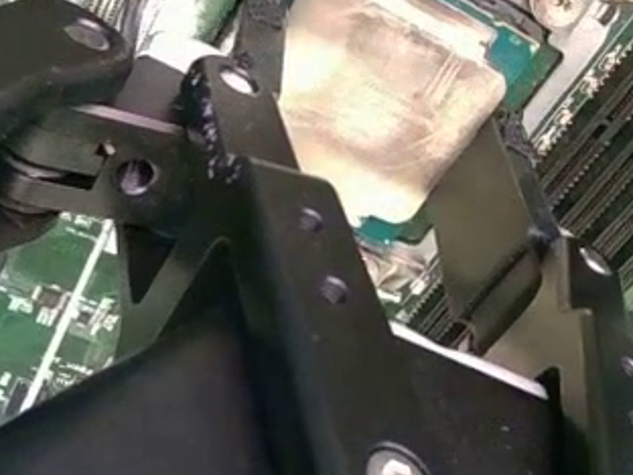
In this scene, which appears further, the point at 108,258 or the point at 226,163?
the point at 108,258

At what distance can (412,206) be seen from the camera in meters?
0.16

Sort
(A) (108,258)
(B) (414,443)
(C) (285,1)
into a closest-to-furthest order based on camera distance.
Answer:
(B) (414,443)
(C) (285,1)
(A) (108,258)

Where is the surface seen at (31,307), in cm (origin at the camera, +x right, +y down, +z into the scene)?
(-6.4, 1.6, 18.5)

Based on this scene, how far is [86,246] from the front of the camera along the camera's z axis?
0.17 meters

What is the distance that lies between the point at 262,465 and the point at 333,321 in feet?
0.05

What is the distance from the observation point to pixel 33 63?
0.09 meters

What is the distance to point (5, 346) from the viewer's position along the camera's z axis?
0.19 metres

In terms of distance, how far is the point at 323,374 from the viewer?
2.78 inches

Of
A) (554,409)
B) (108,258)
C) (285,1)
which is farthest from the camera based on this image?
(108,258)

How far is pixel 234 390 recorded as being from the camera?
0.07 meters

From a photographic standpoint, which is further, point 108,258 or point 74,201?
point 108,258

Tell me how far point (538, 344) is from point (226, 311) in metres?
0.05

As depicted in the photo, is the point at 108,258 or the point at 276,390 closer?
the point at 276,390

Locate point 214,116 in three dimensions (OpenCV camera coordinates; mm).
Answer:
(-13, -16, 103)

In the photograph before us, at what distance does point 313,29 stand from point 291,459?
0.09 metres

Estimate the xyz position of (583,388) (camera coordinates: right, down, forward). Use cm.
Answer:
(3.0, 1.7, 9.1)

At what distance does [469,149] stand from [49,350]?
0.11 meters

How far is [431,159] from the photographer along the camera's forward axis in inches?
5.97

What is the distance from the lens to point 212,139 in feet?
0.33

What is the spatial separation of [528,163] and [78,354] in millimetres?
114

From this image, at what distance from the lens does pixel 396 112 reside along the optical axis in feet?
0.48
